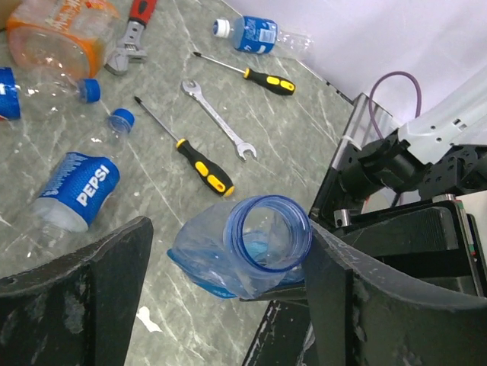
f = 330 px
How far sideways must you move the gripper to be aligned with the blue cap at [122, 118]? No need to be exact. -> 0.15 m to the left.
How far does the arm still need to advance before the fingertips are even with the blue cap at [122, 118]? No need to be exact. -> 0.25 m.
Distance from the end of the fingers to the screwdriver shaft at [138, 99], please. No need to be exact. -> 0.39 m.
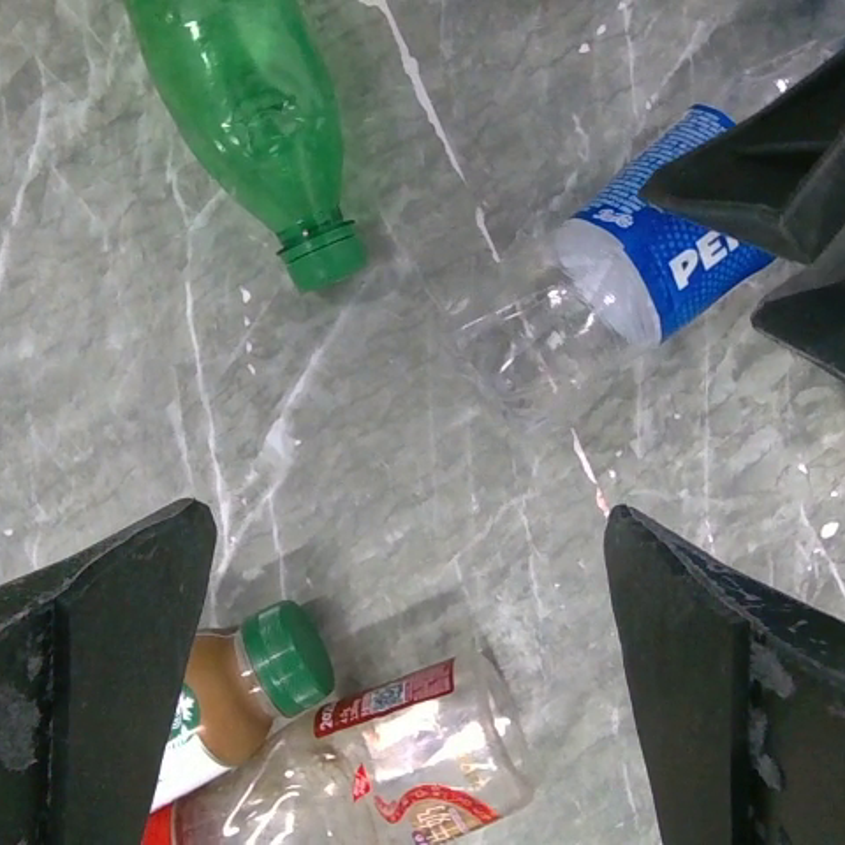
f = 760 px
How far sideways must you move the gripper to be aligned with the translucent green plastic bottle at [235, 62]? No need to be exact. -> 0.06 m to the left.
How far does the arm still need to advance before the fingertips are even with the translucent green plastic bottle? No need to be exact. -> 0.18 m.
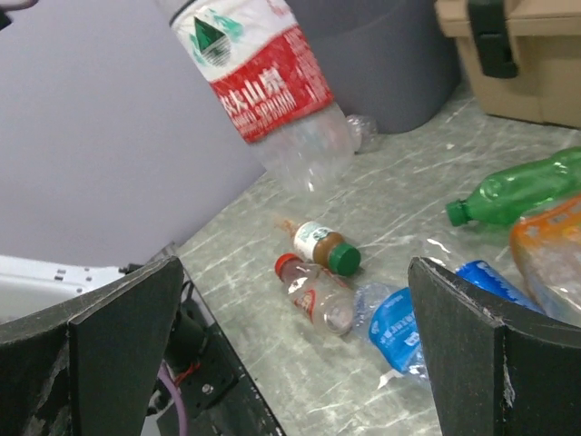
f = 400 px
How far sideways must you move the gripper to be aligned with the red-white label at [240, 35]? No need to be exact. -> 0.03 m to the left.
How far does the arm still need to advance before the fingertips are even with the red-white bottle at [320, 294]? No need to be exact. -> 0.13 m.
